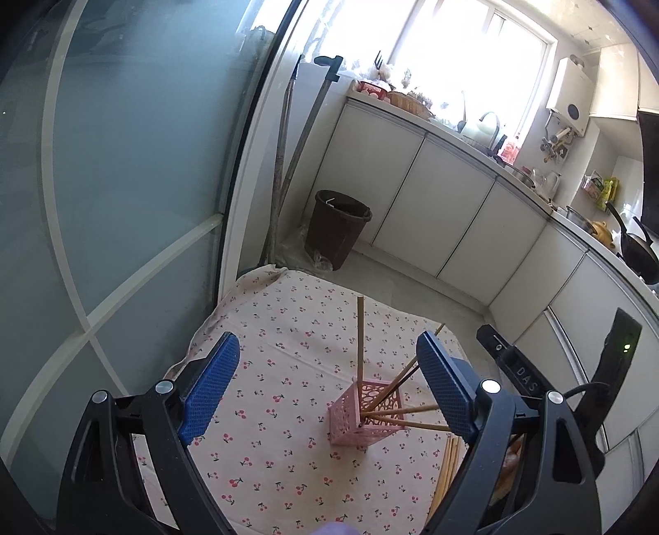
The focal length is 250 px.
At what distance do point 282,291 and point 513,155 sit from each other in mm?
1784

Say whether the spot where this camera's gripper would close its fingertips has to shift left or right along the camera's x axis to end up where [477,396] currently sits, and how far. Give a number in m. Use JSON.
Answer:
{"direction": "right", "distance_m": 0.051}

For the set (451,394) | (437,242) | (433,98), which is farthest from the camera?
(433,98)

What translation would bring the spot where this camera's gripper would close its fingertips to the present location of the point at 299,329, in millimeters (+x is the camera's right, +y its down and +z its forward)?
(-58, 85, 354)

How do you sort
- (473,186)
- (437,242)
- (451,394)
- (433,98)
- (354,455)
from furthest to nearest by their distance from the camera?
(433,98), (437,242), (473,186), (354,455), (451,394)

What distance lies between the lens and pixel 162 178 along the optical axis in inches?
7.93

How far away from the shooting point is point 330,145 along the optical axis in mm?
1125

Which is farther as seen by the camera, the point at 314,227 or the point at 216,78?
the point at 314,227

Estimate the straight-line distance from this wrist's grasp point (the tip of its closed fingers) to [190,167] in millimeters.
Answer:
242

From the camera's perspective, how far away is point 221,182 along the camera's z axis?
0.325 meters

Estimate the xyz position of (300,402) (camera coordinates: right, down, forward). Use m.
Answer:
(-0.047, 0.212, 0.362)

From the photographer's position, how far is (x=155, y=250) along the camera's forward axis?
0.238m

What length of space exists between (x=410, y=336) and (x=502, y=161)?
3.947 feet

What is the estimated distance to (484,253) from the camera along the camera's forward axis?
1.168 metres

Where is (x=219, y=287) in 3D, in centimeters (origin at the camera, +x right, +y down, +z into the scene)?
(-20.4, 3.6, 44.2)

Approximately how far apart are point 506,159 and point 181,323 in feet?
6.428

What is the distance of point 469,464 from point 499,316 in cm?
144.8

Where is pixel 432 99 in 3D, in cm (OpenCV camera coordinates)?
(69.4, -114.2, 133.8)

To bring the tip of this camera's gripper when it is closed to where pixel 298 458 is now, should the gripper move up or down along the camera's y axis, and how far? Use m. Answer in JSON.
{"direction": "down", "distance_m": 0.233}

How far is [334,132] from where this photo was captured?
42.87 inches

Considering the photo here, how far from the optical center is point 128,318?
0.684 ft

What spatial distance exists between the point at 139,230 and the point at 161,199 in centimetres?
4.1

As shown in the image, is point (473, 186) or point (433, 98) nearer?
point (473, 186)

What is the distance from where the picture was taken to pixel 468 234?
3.768 ft

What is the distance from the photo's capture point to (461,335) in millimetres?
1131

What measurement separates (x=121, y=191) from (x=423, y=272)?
1362 mm

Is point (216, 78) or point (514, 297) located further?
point (514, 297)
